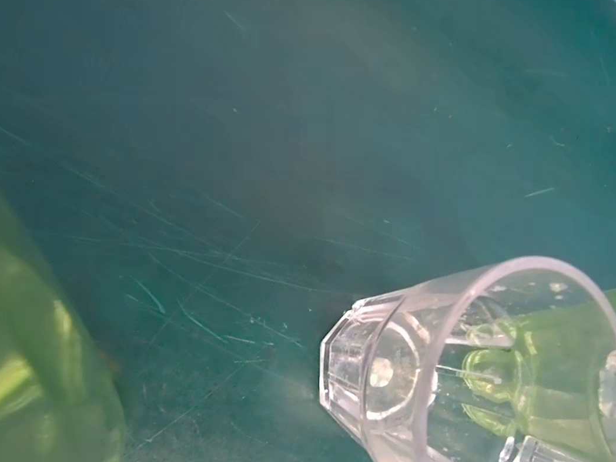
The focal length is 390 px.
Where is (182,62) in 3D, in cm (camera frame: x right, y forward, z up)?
(-5.0, 17.1, 6.1)

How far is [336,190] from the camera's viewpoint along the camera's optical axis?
0.19 metres

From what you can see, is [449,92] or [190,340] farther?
[449,92]

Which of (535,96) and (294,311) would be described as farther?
(535,96)

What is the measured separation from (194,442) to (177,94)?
132 millimetres

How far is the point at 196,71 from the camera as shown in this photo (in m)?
0.17

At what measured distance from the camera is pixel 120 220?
0.16 metres

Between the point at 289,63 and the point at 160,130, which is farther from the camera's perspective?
the point at 289,63

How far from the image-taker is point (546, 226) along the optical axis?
0.23m

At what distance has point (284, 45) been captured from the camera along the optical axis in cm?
18.7

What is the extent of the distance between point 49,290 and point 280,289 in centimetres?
8.7

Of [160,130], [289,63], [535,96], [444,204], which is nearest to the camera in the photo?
[160,130]

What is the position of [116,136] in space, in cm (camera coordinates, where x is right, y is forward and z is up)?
(-7.3, 15.9, 3.2)

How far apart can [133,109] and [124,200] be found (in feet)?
0.11

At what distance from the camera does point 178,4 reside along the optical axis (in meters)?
0.17

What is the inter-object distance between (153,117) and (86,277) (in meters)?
0.06

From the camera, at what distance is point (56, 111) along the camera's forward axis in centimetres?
15.3

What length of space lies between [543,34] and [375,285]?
176 mm

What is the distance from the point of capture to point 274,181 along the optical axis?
0.585ft

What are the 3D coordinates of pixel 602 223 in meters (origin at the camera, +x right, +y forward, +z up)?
(0.188, 0.249, 0.003)

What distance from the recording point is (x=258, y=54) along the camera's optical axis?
182mm

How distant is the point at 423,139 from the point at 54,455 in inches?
8.12

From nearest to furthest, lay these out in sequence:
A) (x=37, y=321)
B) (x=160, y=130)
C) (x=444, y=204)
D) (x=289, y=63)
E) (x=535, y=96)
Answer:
(x=37, y=321) < (x=160, y=130) < (x=289, y=63) < (x=444, y=204) < (x=535, y=96)
